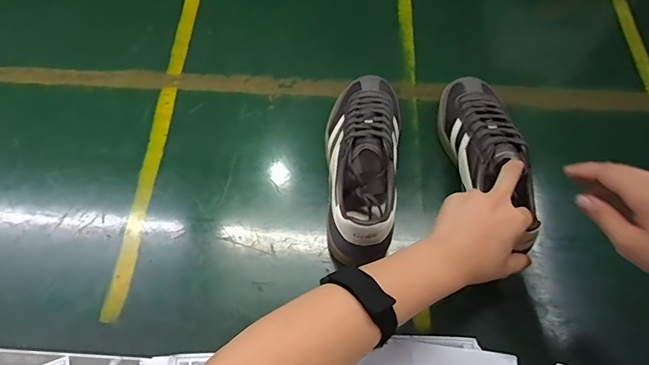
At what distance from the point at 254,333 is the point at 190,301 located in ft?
0.716

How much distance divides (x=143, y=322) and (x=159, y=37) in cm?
44.9

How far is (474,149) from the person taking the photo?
0.505 metres

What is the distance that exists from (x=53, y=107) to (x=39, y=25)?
0.223 meters

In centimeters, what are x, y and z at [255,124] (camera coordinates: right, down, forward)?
(-9.8, -8.2, 62.8)

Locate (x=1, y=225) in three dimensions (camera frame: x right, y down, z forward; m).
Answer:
(-0.398, 0.054, 0.541)

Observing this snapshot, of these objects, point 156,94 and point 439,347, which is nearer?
point 439,347

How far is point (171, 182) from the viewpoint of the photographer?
578 millimetres

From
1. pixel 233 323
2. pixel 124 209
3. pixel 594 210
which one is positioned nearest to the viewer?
pixel 594 210

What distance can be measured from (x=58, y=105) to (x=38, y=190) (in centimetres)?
12.8

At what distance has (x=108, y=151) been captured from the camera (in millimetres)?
591

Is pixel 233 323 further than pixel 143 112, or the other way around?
pixel 143 112

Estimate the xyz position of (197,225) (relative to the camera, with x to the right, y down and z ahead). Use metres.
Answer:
(-0.159, 0.053, 0.549)

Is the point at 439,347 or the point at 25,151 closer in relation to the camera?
the point at 439,347

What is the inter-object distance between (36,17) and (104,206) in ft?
1.343

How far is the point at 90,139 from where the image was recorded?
0.598 metres

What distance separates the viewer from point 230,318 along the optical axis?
0.496 m

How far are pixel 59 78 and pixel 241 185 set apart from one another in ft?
1.064

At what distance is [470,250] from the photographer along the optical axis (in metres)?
0.402

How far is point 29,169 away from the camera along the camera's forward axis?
0.578 metres

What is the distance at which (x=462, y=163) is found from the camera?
52.8 cm

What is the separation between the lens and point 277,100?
634 millimetres

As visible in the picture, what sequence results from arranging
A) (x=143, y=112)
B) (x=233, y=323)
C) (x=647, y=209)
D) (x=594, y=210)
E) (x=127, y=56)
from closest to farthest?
(x=647, y=209) → (x=594, y=210) → (x=233, y=323) → (x=143, y=112) → (x=127, y=56)
